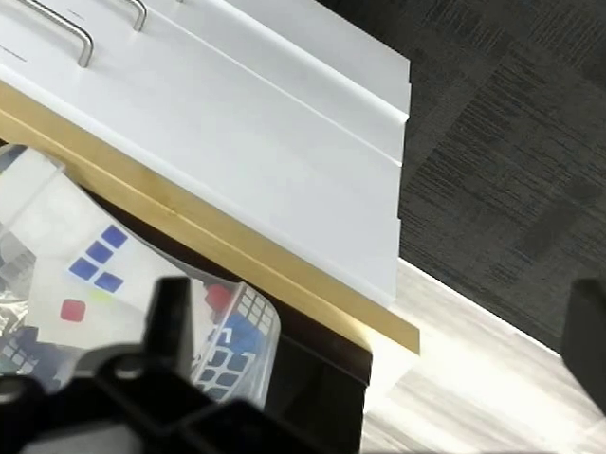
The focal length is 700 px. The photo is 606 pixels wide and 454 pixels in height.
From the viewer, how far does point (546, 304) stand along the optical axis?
5.112 feet

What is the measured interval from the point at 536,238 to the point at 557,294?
14.8 centimetres

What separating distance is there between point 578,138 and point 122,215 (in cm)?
109.7

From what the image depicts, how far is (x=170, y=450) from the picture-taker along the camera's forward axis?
3.66 inches

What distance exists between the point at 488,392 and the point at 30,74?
1426 mm

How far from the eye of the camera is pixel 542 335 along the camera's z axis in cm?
159.8

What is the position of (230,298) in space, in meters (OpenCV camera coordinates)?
(-0.050, 0.049, 0.479)

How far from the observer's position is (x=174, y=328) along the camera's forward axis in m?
0.13

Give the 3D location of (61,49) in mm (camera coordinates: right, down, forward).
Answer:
(-218, -160, 613)

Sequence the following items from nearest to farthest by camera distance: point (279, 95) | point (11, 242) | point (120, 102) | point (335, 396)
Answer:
1. point (11, 242)
2. point (335, 396)
3. point (120, 102)
4. point (279, 95)

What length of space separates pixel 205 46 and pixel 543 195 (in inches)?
34.89

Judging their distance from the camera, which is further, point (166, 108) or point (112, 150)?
point (166, 108)

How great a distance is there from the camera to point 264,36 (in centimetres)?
94.0

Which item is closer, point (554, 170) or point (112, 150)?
point (112, 150)

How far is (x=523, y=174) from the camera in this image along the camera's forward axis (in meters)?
1.43

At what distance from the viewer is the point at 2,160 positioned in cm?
45.1

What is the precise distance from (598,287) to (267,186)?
0.48 metres

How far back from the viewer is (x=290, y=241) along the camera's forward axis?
0.58 meters

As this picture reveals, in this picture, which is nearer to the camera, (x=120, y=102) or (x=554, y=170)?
(x=120, y=102)

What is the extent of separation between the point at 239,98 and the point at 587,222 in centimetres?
96.4

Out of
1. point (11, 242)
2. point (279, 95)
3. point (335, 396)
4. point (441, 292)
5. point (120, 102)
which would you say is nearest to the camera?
point (11, 242)

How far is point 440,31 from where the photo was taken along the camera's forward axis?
51.94 inches

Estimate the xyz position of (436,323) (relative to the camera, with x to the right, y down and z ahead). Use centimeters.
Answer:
(30.4, 22.3, 162.6)
